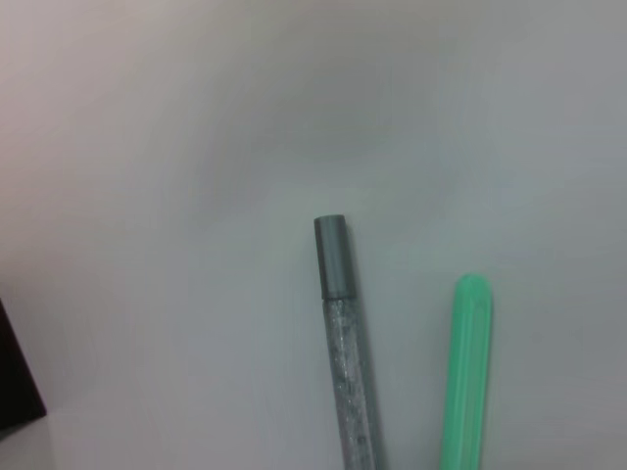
The long green stick at (465, 372) and the point at (497, 28) sit about 13.0 cm from each other.
From the viewpoint of this photo, the long grey stick at (343, 334) is 22.4 cm away.
Comparing the long green stick at (465, 372) with the point at (34, 46), the nearer to the camera is the long green stick at (465, 372).
From the long grey stick at (343, 334) to the point at (88, 259) it is 12.3 cm.
The camera sees the point at (497, 28) at a depth of 22.9 cm.
